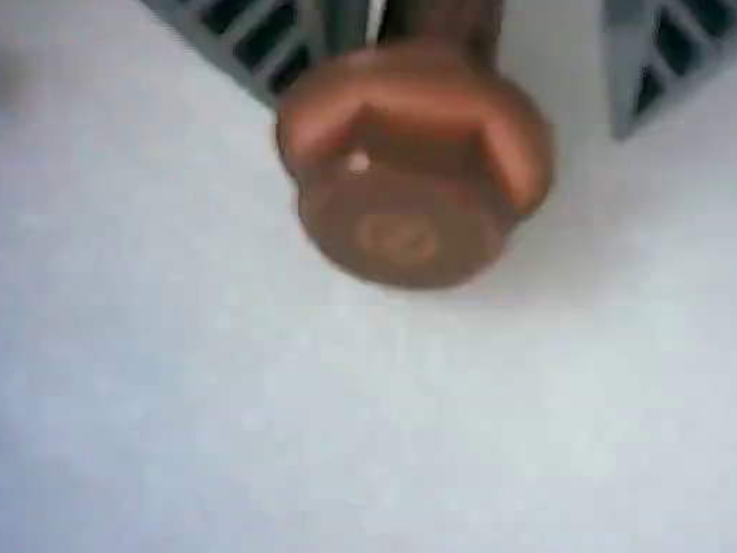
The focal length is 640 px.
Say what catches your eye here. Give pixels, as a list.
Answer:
- bolt [409, 175]

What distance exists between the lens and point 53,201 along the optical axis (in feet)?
0.34

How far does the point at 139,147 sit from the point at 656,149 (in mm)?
91

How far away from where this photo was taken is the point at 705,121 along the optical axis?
0.385 ft

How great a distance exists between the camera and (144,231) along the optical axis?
0.365 ft

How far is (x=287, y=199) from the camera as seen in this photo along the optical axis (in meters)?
0.11

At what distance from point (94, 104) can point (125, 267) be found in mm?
30

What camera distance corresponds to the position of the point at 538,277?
13.1 cm

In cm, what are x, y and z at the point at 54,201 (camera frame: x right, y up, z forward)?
(-5.1, 1.2, 10.5)

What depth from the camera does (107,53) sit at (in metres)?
0.09

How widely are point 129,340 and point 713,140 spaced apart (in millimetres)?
116

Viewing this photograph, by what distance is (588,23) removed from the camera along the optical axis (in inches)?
4.08

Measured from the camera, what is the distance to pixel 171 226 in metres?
0.11

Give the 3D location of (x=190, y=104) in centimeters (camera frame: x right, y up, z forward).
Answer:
(-2.8, 2.7, 10.0)
